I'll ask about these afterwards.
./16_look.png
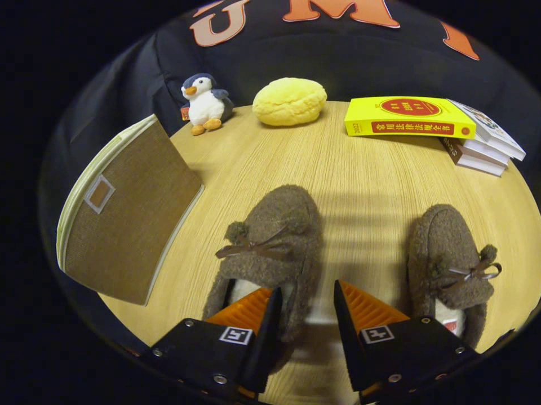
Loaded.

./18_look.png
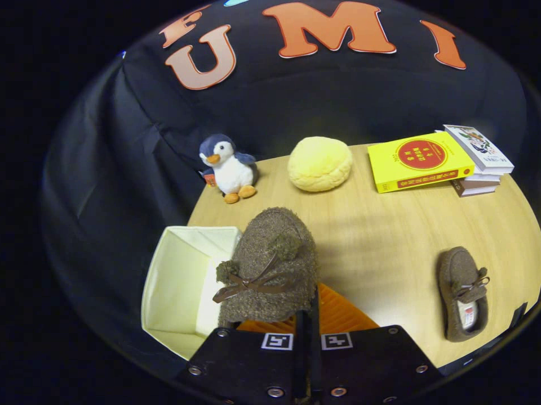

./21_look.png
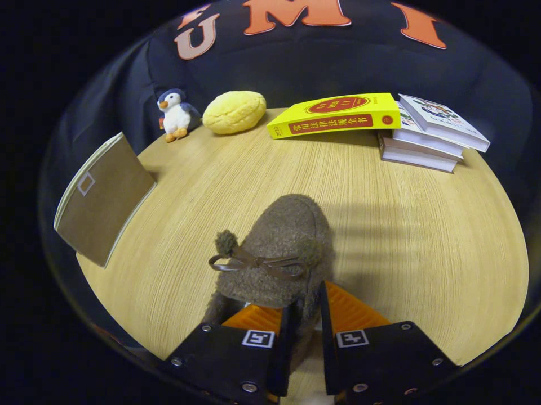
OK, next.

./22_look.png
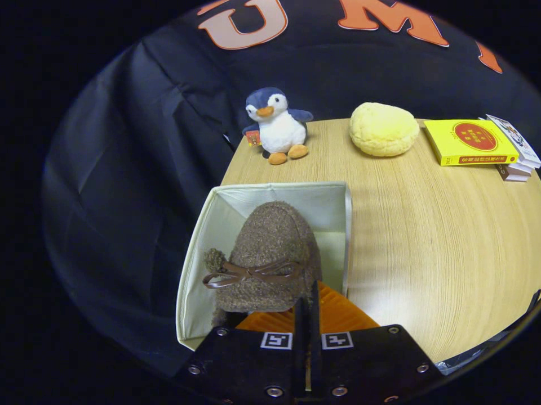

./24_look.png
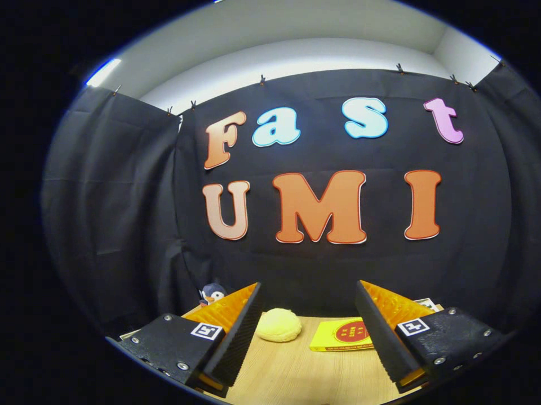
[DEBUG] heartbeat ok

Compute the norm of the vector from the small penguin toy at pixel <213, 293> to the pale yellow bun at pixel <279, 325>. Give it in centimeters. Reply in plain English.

That's roughly 29.0 centimeters.

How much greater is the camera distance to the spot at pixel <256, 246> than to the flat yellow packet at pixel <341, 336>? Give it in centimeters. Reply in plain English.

Looks like 43.4 centimeters.

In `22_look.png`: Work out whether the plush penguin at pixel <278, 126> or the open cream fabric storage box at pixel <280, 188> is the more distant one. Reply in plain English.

I think the plush penguin.

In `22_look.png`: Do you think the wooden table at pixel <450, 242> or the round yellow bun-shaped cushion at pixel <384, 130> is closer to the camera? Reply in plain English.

The wooden table is nearer.

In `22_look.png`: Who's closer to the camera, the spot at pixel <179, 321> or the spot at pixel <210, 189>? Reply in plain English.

The spot at pixel <179, 321> is nearer.

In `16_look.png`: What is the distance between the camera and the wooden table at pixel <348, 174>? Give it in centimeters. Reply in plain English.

Approximately 26.2 centimeters.

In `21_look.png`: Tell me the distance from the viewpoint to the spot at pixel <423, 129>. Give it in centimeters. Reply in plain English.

Approximately 21.8 centimeters.

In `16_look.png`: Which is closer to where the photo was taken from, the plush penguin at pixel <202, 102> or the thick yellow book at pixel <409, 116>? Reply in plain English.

I'd say the thick yellow book.

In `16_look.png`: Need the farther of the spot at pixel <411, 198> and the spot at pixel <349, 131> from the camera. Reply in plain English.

The spot at pixel <349, 131> is deeper.

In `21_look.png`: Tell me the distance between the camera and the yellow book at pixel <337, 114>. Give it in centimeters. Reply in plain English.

28.0 centimeters or so.

